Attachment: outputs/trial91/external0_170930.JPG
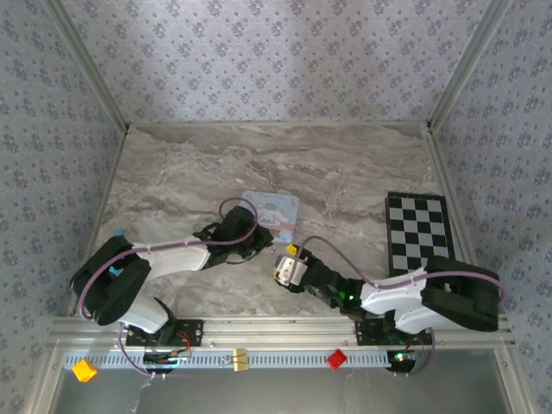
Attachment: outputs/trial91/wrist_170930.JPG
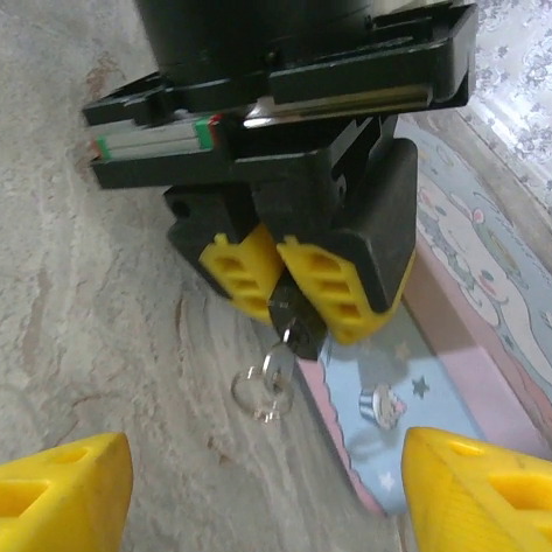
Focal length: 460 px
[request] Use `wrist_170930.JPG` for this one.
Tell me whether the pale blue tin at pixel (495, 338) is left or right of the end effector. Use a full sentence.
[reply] The side of the gripper that the pale blue tin at pixel (495, 338) is on is the right.
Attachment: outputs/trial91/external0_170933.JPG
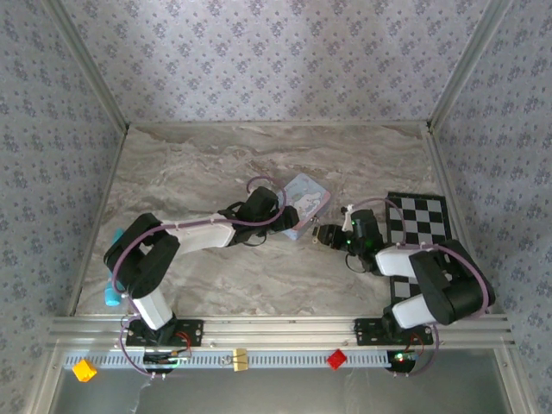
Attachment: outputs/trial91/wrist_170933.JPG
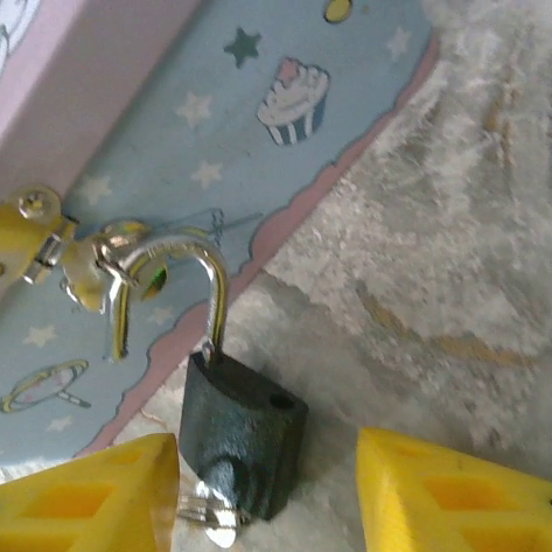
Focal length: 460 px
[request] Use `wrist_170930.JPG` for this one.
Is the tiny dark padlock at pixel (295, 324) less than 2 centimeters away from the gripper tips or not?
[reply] No
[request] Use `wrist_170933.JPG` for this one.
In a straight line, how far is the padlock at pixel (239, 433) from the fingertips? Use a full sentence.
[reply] The Euclidean distance from the gripper fingertips to the padlock at pixel (239, 433) is 1.0 centimeters.
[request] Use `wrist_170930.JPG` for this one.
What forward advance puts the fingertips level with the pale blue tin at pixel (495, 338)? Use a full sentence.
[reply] In the gripper's forward direction, the gap from the tips to the pale blue tin at pixel (495, 338) measures 6.2 centimeters.
